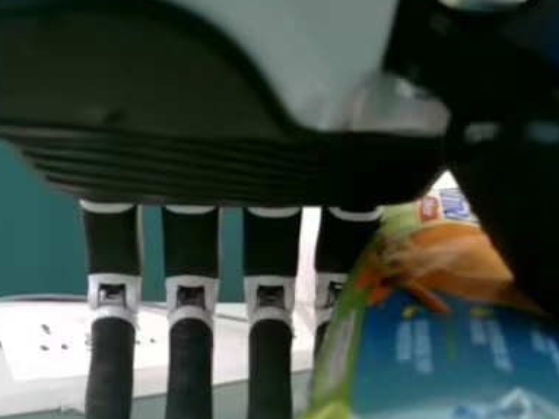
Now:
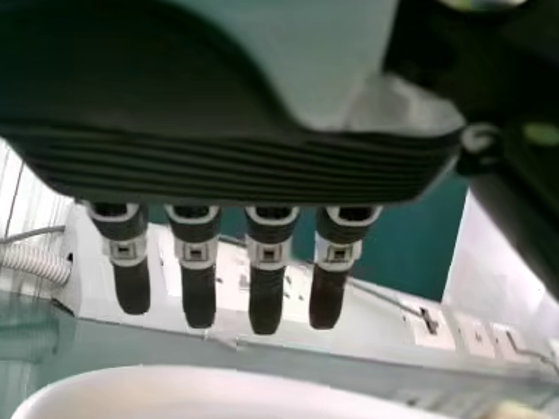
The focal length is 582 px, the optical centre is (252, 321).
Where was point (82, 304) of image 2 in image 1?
out of view
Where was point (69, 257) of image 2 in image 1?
out of view
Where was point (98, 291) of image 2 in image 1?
out of view
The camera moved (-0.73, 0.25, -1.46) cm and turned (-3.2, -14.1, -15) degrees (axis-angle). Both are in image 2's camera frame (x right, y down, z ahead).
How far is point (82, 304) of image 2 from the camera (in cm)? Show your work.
Same point in image 1: out of view, so can't triangulate
Depth ≈ 43.6 cm
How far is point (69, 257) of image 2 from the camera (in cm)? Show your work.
Same point in image 1: out of view, so can't triangulate
Depth ≈ 46.4 cm
